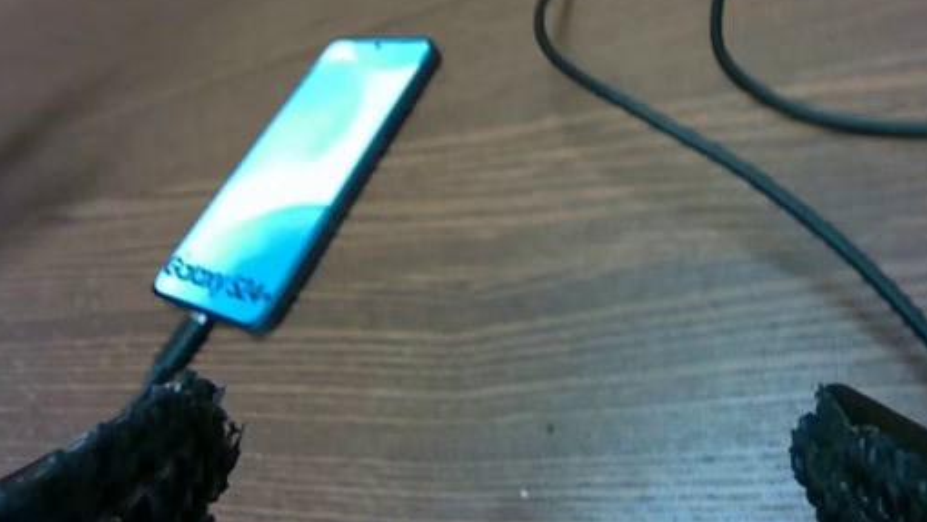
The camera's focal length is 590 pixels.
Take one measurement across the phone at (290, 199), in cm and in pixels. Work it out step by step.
Physical size ≈ 15.7 cm
Opposite edges: (205, 314), (410, 38)
Size in pixels = √((410 − 205)² + (314 − 38)²) = 344 px
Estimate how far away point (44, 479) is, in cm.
6.2
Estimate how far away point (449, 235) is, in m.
0.226
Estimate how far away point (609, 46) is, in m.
0.259
